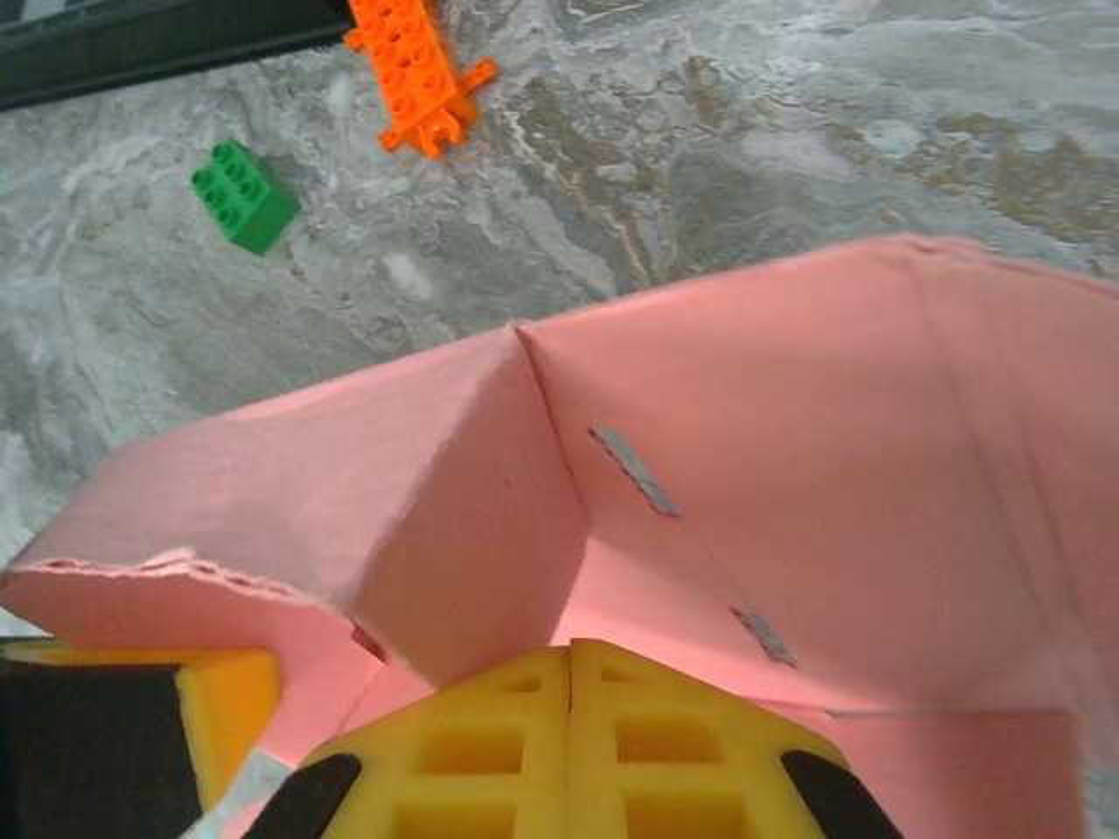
real length of the green toy brick - 4.9 centimeters
the green toy brick observed depth - 31.1 centimeters
the green toy brick width estimate - 3.4 centimeters
